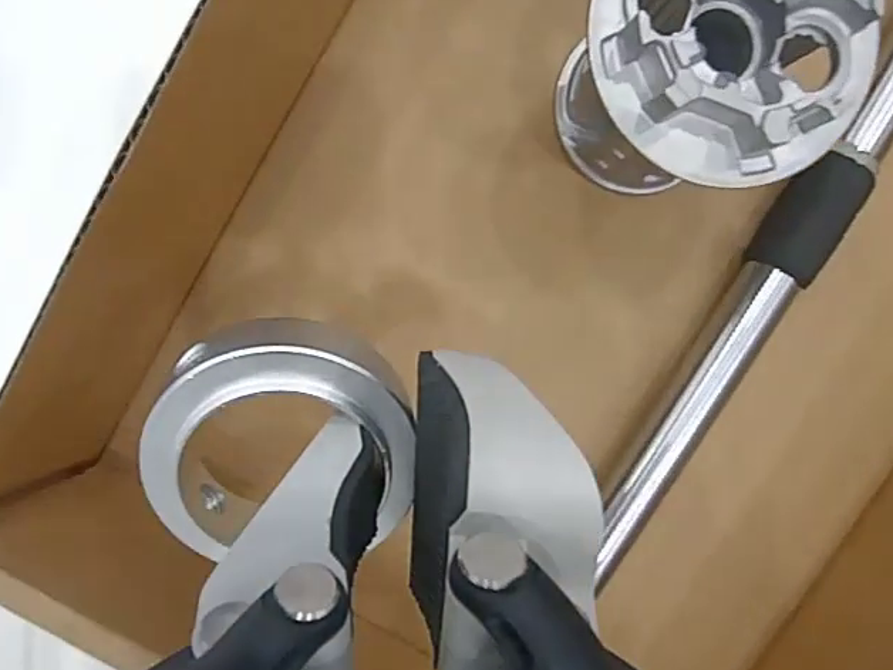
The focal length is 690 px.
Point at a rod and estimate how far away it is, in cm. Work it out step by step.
Pixel: (801, 229)
Endpoints: (774, 206), (835, 246)
Size in the image = sqrt((835 - 774)^2 + (246 - 206)^2) = 73 px
Real size ≈ 1.9 cm
Distance = focal length * real size / size in the image = 690 * 1.9 / 73 = 18.0 cm
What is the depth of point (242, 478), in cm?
19.0
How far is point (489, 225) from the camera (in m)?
0.184
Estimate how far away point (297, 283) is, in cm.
18.5
